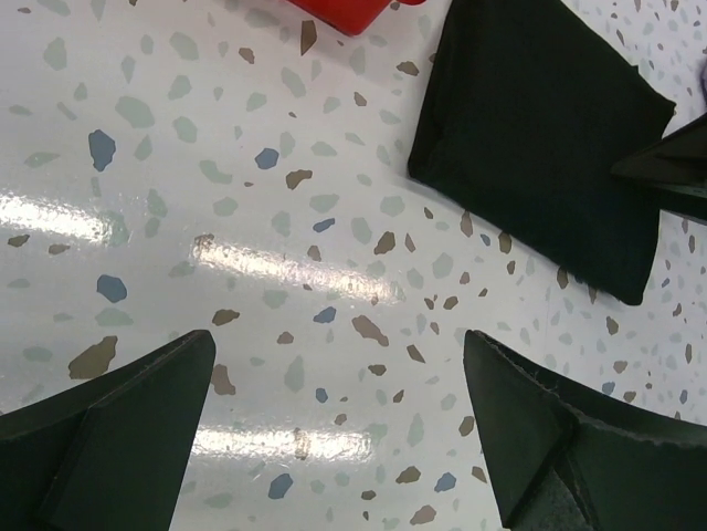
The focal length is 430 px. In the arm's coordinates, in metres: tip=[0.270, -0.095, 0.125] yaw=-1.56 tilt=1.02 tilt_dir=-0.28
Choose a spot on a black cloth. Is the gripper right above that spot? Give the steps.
Black cloth: pixel (534, 105)
Spot straight below the gripper: (260, 331)
Offset right in the picture ≈ 0.193 m
Offset up in the picture ≈ 0.166 m
Picture right, in the arm's axes = (cos(yaw), sin(yaw)) = (cos(-1.56), sin(-1.56)) = (0.011, -1.000)
Picture up, in the arm's axes = (-sin(yaw), cos(yaw)) = (1.000, 0.011)
Move = offset right · picture right + offset up · picture up = 0.193 · (0.011, -1.000) + 0.166 · (1.000, 0.011) = (0.168, -0.191) m
Goal = tip + move = (0.270, -0.095) + (0.168, -0.191) = (0.438, -0.286) m
Distance to move = √(0.168² + (-0.191)²) = 0.254 m
Lined up (within 0.02 m)? 0.254 ≥ 0.02, so no
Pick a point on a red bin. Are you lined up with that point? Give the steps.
Red bin: pixel (357, 19)
Spot straight below the gripper: (260, 331)
Offset right in the picture ≈ 0.051 m
Offset up in the picture ≈ 0.198 m
Picture right, in the arm's axes = (cos(yaw), sin(yaw)) = (cos(-1.56), sin(-1.56)) = (0.011, -1.000)
Picture up, in the arm's axes = (-sin(yaw), cos(yaw)) = (1.000, 0.011)
Move = offset right · picture right + offset up · picture up = 0.051 · (0.011, -1.000) + 0.198 · (1.000, 0.011) = (0.199, -0.049) m
Goal = tip + move = (0.270, -0.095) + (0.199, -0.049) = (0.469, -0.144) m
Distance to move = √(0.199² + (-0.049)²) = 0.205 m
Lined up (within 0.02 m)? 0.205 ≥ 0.02, so no
